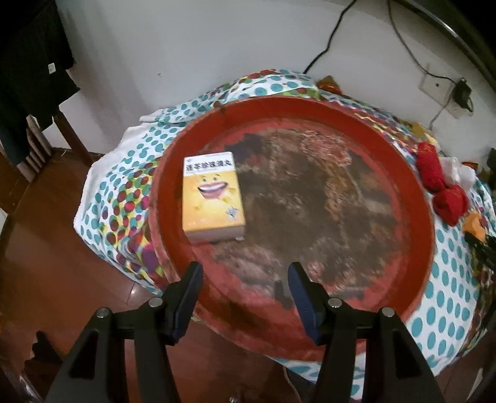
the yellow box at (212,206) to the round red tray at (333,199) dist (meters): 0.13
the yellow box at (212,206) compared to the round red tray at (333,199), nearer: yellow box
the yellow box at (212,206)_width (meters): 0.05
